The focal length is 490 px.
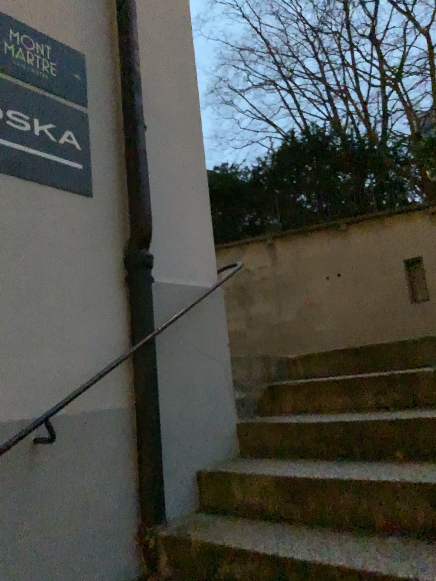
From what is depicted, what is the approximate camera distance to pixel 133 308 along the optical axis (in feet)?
7.17

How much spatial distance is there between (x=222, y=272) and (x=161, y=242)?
0.49 meters

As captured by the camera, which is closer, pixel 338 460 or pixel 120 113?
pixel 338 460

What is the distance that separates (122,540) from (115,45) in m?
2.29

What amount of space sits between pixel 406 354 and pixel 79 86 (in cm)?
205

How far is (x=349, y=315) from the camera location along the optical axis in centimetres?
281

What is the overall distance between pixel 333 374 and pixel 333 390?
153 mm

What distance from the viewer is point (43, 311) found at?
1.84 m

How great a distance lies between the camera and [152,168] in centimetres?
245

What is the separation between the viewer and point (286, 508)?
73.8 inches

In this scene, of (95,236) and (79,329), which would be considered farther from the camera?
(95,236)

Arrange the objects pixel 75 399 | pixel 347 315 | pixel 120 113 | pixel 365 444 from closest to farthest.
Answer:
pixel 75 399, pixel 365 444, pixel 120 113, pixel 347 315

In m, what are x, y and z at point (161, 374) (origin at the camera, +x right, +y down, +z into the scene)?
(-0.25, 0.41, 2.21)

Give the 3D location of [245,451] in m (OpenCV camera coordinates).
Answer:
(0.14, 0.83, 2.42)

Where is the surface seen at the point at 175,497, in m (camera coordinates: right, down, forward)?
(-0.18, 0.93, 2.12)

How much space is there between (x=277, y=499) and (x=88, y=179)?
5.09 feet

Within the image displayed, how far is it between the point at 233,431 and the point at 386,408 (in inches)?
29.7

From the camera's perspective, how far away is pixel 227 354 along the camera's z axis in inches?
102

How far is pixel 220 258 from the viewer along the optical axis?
2873 mm

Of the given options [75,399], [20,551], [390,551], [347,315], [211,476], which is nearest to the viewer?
[390,551]

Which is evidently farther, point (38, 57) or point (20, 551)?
point (38, 57)

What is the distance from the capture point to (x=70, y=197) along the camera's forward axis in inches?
80.1

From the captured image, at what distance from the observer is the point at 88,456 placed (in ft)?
6.16
